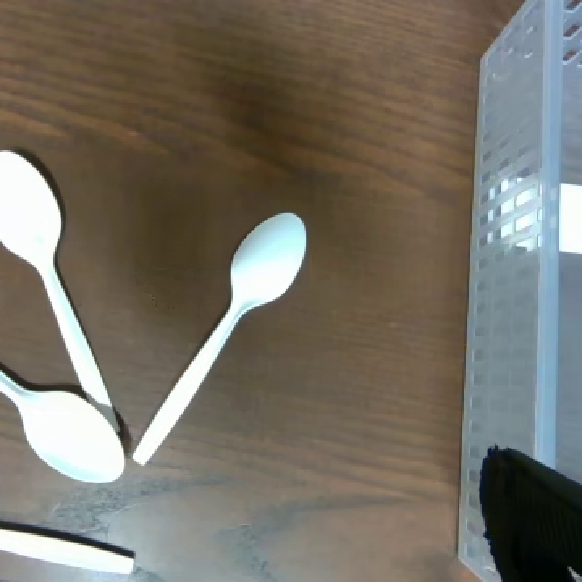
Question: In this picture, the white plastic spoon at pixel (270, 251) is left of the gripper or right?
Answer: Right

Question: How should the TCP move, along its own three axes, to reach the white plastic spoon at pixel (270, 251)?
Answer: Right by 0.9 inches; down by 1.7 inches; forward by 8.7 inches

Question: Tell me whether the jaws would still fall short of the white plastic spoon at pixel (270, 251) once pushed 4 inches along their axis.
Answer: Yes

